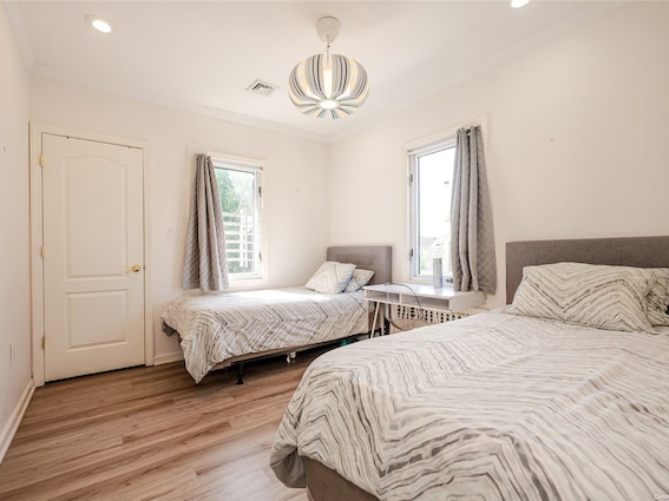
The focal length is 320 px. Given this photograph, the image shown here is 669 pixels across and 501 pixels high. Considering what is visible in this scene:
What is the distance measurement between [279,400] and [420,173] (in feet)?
8.42

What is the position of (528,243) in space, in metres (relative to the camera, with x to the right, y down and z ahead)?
(1.43, -0.05, 2.45)

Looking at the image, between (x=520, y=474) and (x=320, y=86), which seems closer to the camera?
(x=520, y=474)

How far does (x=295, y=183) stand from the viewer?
4.16 m

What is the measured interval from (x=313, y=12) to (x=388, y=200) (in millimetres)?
1985

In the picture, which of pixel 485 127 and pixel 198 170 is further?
pixel 198 170

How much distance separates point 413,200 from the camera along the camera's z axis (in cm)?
343

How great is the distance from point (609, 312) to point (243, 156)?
3.49 m

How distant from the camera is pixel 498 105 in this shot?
8.85 feet

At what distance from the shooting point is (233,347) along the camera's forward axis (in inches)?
101

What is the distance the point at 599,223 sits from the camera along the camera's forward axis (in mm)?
2199

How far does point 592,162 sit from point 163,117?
3690mm

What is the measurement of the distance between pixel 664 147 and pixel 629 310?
1044mm

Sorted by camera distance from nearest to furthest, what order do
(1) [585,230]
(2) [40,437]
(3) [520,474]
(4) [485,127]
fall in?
1. (3) [520,474]
2. (2) [40,437]
3. (1) [585,230]
4. (4) [485,127]

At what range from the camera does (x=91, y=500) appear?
1.37 metres

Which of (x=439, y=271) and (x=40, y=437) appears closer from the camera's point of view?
(x=40, y=437)

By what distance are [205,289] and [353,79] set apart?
2399 millimetres

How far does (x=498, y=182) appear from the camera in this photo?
106 inches

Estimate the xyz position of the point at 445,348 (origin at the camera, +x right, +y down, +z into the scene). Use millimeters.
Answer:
(457, 407, 1356)

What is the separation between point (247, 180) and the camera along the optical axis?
12.6 feet

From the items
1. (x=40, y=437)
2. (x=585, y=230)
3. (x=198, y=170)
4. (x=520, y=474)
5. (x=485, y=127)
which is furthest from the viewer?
(x=198, y=170)

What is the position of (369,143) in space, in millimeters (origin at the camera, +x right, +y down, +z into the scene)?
(413, -1291, 3867)

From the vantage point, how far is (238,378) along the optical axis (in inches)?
105
